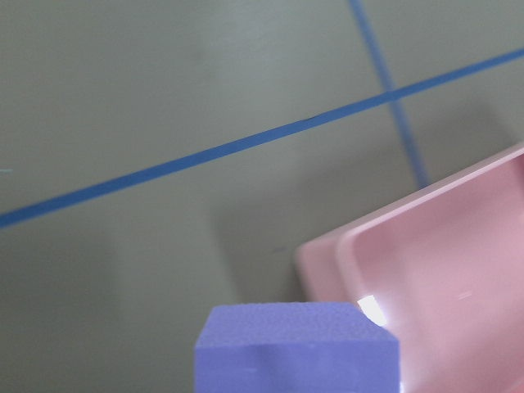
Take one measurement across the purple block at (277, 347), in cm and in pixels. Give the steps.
True span ≈ 5.9 cm
Endpoints: (196, 347), (398, 347)
Span in pixels = 398 - 196 = 202 px
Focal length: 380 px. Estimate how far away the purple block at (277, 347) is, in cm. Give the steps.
Distance from the camera = focal length * true span / span in pixels = 380 * 5.9 / 202 = 11.1 cm
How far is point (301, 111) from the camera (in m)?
0.39
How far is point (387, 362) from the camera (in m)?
0.11
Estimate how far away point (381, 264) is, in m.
0.39
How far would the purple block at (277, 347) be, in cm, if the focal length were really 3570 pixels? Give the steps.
Distance from the camera = focal length * true span / span in pixels = 3570 * 5.9 / 202 = 104.3 cm
